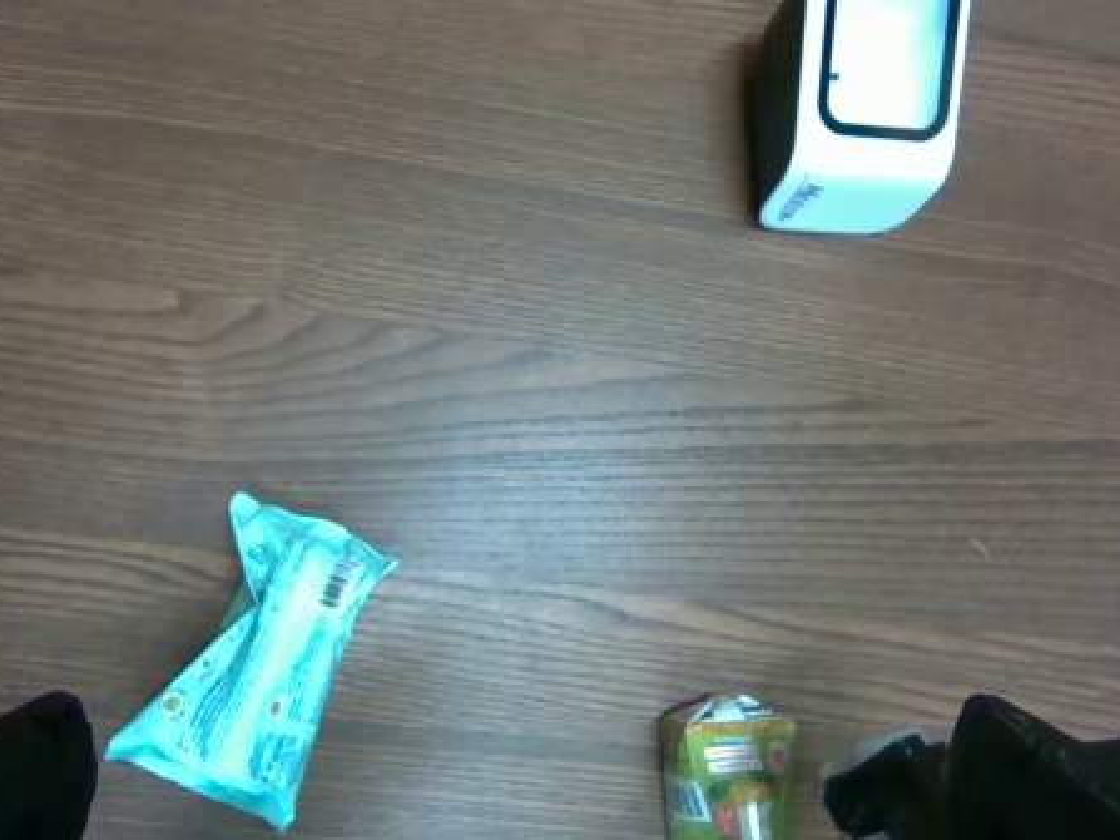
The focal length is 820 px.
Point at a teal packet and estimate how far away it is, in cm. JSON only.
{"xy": [221, 735], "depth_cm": 33.5}
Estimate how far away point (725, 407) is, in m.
0.44
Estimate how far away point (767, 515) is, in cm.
42.9
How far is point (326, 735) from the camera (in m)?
0.37
